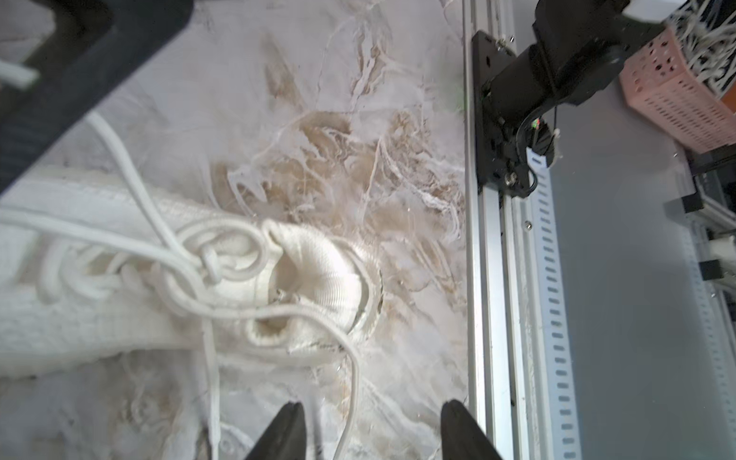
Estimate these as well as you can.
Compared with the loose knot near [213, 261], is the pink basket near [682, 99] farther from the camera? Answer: yes
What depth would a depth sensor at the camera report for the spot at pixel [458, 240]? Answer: I'd say 30.0 centimeters.
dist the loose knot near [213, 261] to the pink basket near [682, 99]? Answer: That's roughly 74.5 centimeters.
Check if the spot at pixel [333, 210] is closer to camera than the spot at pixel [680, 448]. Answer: yes
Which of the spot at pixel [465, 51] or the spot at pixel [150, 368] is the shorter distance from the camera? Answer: The spot at pixel [150, 368] is nearer the lens.
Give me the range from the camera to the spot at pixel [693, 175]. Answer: The depth is 65.8 centimeters.
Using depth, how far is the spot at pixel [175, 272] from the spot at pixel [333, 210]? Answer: Somewhere around 13.5 centimeters.
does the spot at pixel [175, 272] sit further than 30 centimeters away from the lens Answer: no
